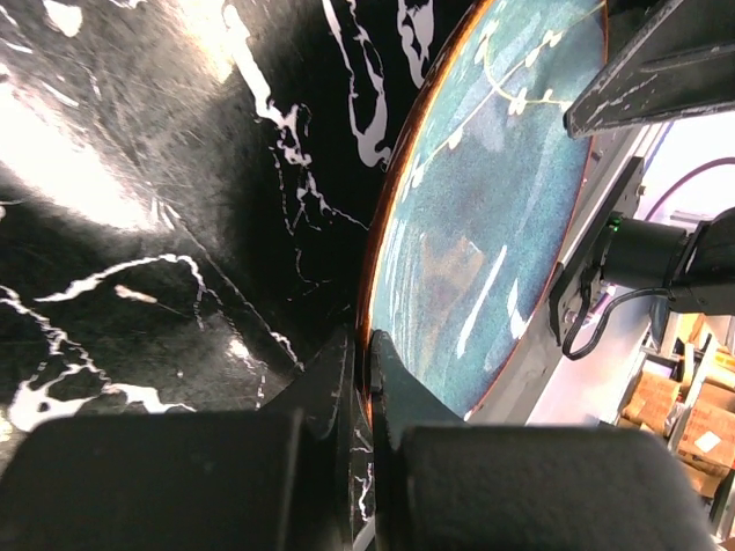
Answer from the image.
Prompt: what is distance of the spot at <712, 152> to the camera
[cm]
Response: 60.7 centimetres

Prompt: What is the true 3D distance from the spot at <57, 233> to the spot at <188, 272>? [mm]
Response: 35 millimetres

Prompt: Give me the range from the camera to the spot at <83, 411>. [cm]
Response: 12.0 centimetres

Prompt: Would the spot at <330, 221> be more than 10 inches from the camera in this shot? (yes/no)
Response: No

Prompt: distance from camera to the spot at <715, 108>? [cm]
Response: 18.8 centimetres

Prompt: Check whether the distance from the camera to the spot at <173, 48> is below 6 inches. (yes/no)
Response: Yes

